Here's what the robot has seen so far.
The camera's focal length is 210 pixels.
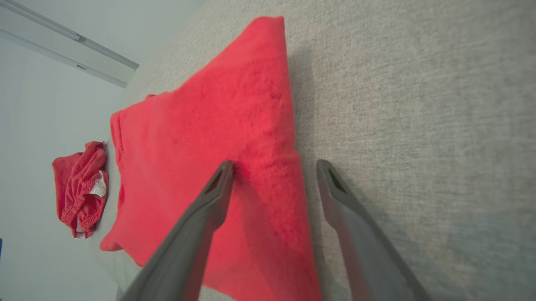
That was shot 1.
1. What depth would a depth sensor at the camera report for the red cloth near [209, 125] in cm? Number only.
11.5
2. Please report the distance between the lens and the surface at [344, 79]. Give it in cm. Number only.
11.7
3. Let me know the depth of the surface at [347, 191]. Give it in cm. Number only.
8.8
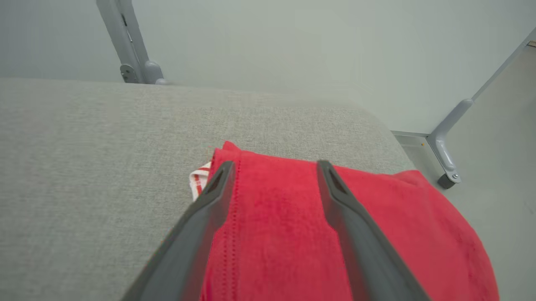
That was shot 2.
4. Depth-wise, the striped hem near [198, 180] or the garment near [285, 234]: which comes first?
garment
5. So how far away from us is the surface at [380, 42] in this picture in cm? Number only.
51.6
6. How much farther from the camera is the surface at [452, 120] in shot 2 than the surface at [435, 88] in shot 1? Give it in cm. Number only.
60.4
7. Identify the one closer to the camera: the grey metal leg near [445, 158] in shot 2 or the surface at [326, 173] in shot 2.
surface at [326, 173] in shot 2
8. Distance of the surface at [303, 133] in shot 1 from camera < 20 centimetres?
yes
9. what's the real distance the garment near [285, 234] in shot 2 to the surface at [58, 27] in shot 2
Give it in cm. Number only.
69.7
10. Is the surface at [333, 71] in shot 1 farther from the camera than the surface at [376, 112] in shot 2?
no
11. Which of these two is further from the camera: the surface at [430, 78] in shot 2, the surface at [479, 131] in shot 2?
surface at [479, 131] in shot 2
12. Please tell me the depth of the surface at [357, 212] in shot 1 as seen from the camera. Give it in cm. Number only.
7.6
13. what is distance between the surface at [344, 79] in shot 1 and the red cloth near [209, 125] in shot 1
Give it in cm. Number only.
8.0
